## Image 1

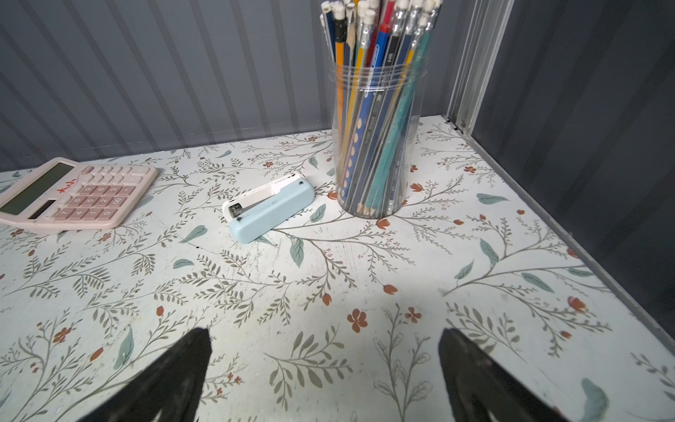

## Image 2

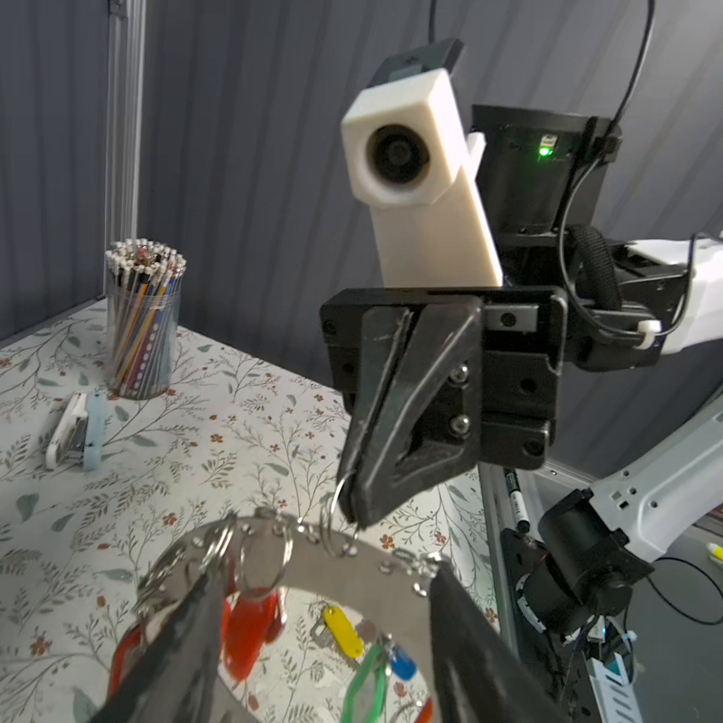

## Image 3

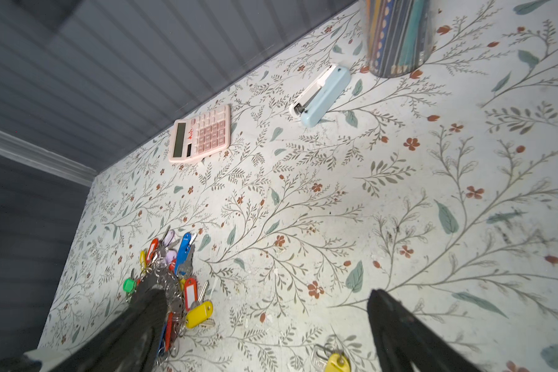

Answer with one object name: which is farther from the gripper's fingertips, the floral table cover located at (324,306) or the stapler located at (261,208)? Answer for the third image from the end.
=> the stapler
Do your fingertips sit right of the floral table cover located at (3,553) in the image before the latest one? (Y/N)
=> Y
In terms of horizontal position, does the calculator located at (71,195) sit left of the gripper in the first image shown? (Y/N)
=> Y
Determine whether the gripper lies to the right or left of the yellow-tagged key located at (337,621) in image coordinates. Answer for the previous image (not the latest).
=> left
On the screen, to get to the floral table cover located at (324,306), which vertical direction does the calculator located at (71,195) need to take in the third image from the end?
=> down
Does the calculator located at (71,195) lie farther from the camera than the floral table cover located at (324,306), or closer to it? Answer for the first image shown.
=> farther
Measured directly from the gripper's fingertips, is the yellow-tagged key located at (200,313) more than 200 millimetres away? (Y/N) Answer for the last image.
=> Y
